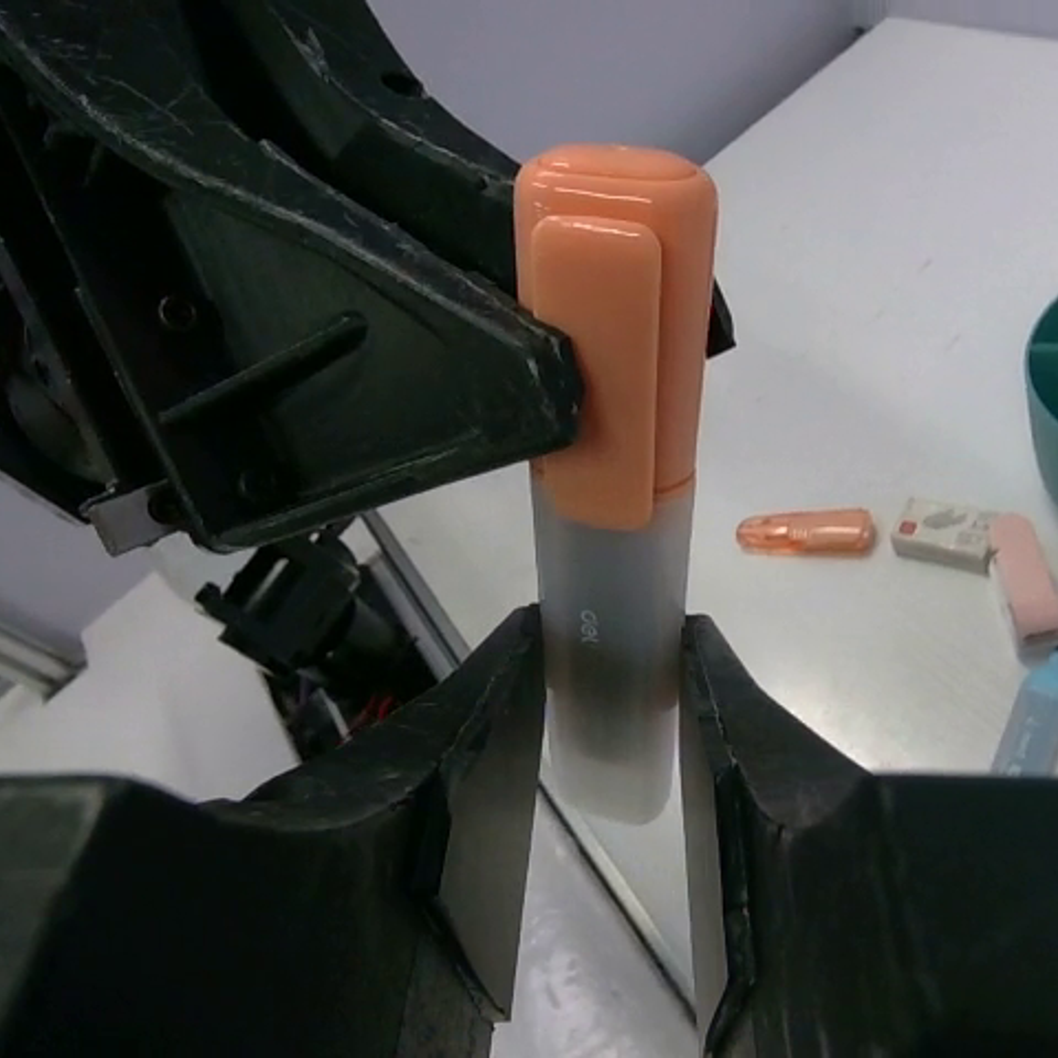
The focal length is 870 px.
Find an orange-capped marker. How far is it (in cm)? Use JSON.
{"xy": [613, 221], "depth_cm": 9.8}
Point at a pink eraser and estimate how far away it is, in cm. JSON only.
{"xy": [1026, 578], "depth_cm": 42.5}
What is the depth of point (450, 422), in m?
0.110
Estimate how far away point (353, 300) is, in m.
0.114
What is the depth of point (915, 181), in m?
0.690
